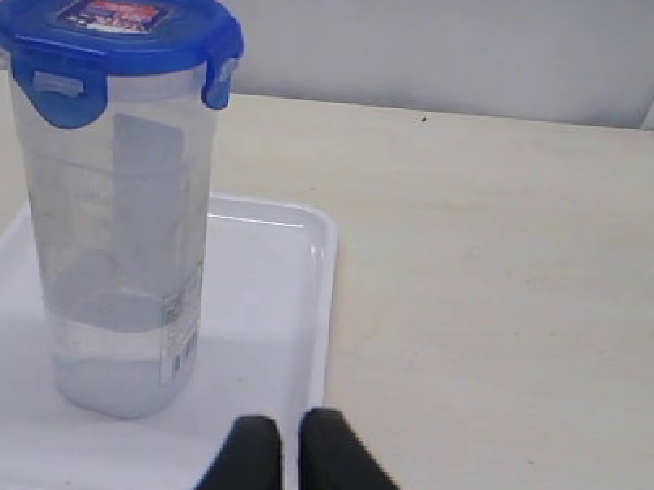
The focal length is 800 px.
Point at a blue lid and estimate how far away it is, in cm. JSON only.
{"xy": [73, 33], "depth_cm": 26.3}
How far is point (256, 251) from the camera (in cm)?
51.0
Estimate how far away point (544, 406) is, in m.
0.412
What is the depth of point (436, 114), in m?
0.727
